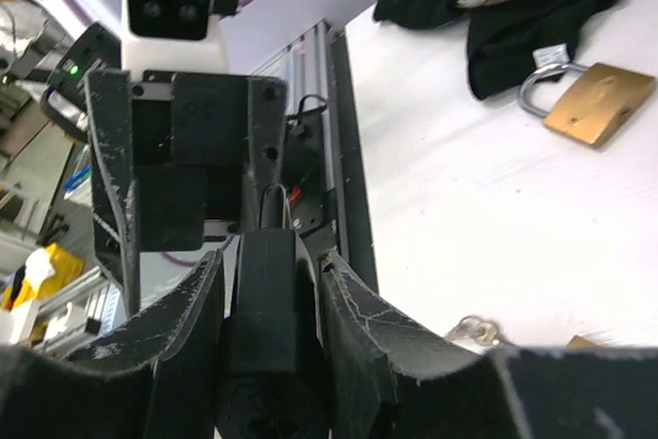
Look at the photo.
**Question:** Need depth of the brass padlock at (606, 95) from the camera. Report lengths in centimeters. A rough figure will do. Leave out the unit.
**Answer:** 38

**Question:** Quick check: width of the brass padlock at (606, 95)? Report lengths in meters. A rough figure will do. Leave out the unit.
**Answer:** 0.10

